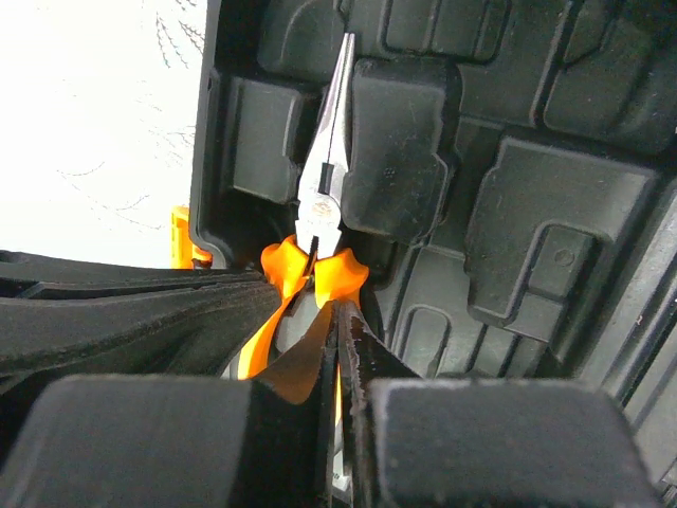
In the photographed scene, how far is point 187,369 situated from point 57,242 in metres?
0.187

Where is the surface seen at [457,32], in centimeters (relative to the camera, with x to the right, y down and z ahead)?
(3.4, -6.7, 12.2)

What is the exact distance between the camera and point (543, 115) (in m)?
0.120

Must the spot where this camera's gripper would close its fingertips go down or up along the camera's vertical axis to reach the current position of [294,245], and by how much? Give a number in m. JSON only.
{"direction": "up", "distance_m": 0.024}

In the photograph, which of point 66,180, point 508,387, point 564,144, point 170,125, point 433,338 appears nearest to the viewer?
point 508,387

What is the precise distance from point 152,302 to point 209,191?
56 millimetres

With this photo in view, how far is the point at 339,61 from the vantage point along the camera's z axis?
0.128 metres

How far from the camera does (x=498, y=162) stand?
0.369ft

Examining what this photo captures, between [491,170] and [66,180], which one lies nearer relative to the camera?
[491,170]

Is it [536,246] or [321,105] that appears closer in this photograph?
[536,246]

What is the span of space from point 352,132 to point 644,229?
8.2cm

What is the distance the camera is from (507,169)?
11.2cm

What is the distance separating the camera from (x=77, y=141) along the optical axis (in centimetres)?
21.3

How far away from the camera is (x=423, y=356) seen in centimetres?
16.3

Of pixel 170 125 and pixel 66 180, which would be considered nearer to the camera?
pixel 170 125

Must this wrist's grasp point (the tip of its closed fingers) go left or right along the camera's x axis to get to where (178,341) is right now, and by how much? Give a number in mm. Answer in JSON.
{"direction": "left", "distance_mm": 43}

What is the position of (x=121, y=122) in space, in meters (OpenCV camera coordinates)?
(-0.106, -0.065, 0.197)

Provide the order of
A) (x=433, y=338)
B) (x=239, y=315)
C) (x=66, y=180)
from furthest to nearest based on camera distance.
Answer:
(x=66, y=180) → (x=433, y=338) → (x=239, y=315)

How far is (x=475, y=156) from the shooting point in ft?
0.423

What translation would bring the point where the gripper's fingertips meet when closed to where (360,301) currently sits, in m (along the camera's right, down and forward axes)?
(0.007, -0.003, 0.007)

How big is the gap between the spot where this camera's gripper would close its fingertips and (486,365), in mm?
58

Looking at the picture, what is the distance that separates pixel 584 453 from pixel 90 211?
0.838ft

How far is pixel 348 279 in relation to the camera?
144 millimetres

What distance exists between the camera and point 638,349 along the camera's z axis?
10.8 cm

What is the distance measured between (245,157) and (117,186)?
0.107m

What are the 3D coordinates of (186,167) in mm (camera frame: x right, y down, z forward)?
(-72, -42, 190)

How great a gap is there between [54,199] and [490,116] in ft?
0.784
